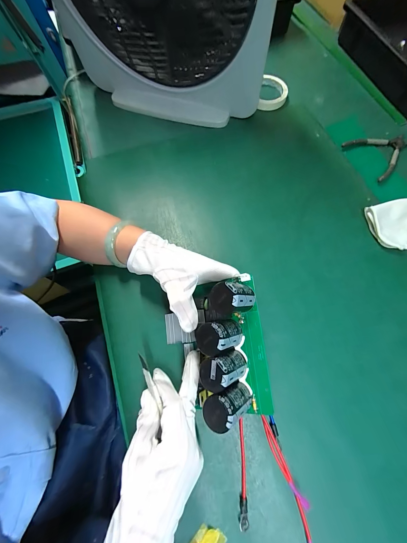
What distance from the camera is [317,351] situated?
1.074 ft

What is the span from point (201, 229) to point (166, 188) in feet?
0.343

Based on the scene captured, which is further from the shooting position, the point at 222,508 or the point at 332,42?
the point at 332,42

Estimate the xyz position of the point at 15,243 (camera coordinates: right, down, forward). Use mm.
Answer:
(-206, -33, 269)

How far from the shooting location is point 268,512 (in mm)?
274

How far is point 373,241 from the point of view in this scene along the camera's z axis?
36.3cm

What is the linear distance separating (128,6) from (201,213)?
1.062ft

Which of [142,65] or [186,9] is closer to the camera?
[186,9]

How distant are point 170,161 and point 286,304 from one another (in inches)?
13.12

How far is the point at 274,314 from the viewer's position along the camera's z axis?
342 millimetres

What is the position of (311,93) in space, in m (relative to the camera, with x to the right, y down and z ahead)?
(0.250, -0.406, 0.476)

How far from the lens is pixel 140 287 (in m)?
0.357

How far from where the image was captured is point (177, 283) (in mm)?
272

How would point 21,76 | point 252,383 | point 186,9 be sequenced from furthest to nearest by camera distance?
point 21,76 > point 186,9 > point 252,383

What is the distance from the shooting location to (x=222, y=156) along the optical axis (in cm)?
41.7

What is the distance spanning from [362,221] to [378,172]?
12.8cm

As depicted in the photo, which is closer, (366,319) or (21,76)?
(366,319)

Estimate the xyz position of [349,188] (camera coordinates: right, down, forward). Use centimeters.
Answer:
(28.0, -16.0, 39.9)

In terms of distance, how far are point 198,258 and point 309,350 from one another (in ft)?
0.699

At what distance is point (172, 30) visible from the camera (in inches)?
13.36

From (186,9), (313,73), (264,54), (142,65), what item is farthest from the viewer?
(313,73)

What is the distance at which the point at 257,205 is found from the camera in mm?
394

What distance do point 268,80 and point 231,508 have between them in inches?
29.38
